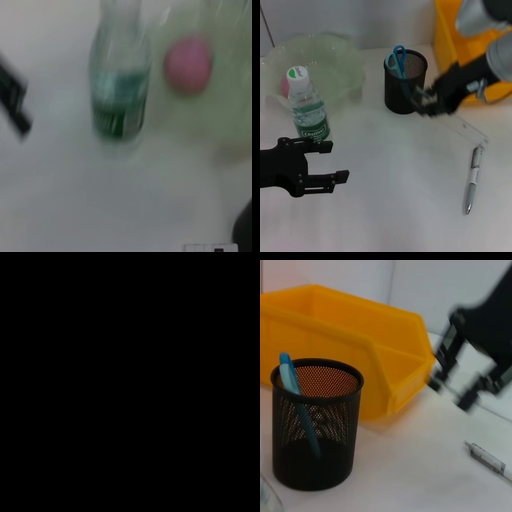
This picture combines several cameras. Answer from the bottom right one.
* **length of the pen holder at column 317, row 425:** 127 millimeters.
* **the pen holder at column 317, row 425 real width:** 76 millimeters.
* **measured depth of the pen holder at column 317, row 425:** 338 millimeters.
